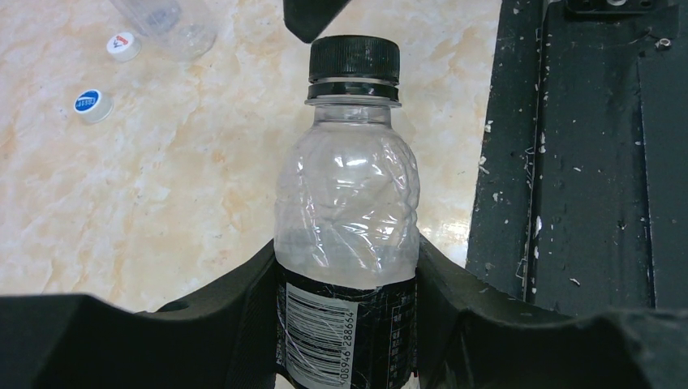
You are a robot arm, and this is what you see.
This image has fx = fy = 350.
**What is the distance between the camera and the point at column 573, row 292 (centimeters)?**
Along the camera's viewing axis, the point at column 573, row 292 is 20.6 cm out.

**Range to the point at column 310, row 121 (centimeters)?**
Along the camera's viewing axis, the point at column 310, row 121 is 29.5 cm out.

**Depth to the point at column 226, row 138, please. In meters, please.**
The range from the camera to the point at column 226, row 138 is 0.302 m.

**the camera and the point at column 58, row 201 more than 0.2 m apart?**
yes

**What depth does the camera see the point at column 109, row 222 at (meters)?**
The point at column 109, row 222 appears at a camera distance of 0.287 m.

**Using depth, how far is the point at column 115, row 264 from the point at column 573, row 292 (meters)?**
distance from the point at column 115, row 264 to the point at column 573, row 292 is roughly 0.320 m

